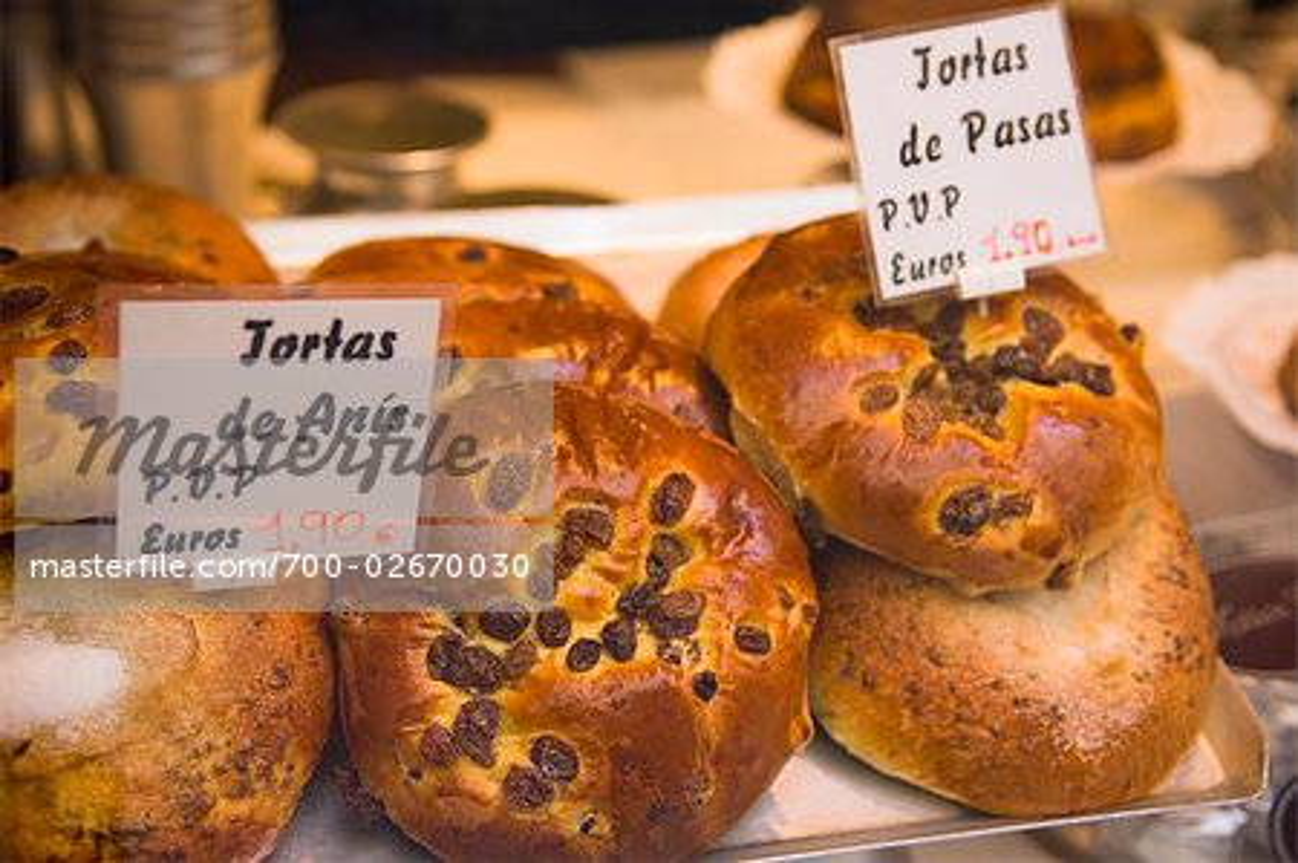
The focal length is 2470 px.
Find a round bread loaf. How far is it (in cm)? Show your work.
Pixel: (938, 414)
Endpoints: (708, 333), (1146, 494)
Apparent span = √((1146 − 708)² + (494 − 333)²) = 467 px
Real span ≈ 14.4 cm
Depth = focal length × real span / apparent span = 2470 × 14.4 / 467 = 76.2 cm
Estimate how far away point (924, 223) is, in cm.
77.7
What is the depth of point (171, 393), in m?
0.680
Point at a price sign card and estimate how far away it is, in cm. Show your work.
Pixel: (272, 422)
Endpoints: (122, 451), (431, 391)
Apparent span = √((431 − 122)² + (451 − 391)²) = 315 px
Real span ≈ 8.8 cm
Depth = focal length × real span / apparent span = 2470 × 8.8 / 315 = 69.0 cm
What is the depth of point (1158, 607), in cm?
79.6
